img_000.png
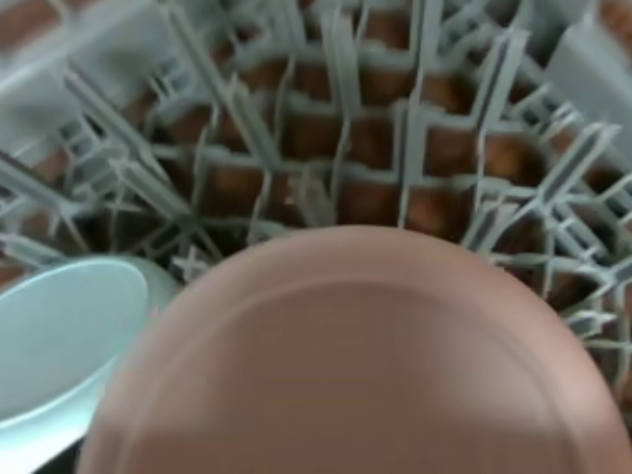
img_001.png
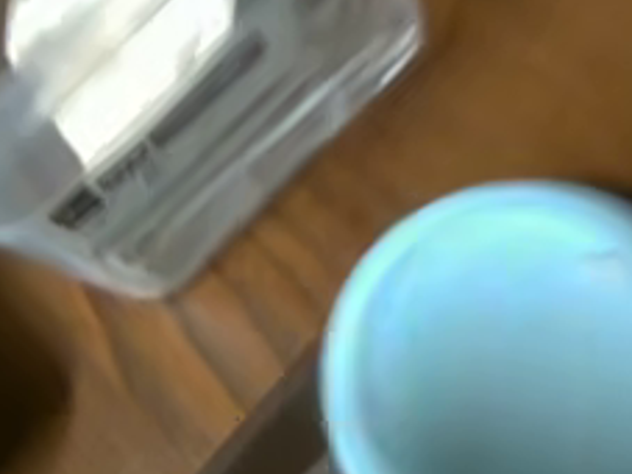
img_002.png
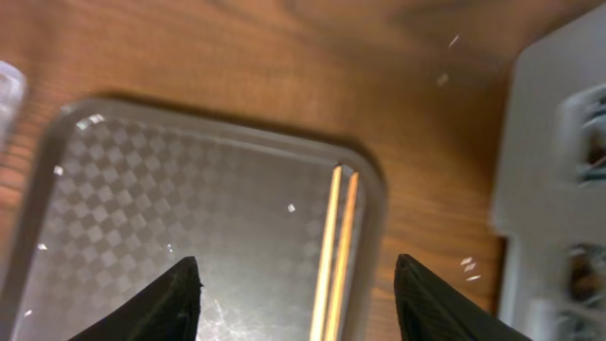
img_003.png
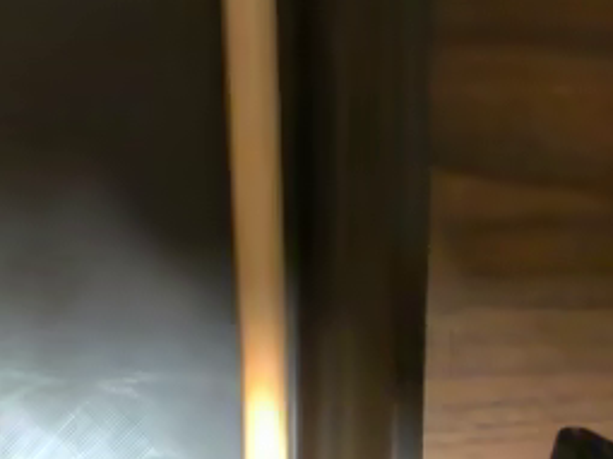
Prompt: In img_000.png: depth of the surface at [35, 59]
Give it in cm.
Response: Approx. 28.5 centimetres.

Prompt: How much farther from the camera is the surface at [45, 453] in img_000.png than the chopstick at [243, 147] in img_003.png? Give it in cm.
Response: 5.5 centimetres.

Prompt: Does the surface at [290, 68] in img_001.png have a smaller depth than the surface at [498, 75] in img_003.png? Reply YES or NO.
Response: NO.

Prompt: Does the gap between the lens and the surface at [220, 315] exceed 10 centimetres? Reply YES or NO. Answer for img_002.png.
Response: YES.

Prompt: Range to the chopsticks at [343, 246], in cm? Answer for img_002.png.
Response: Approx. 25.8 centimetres.

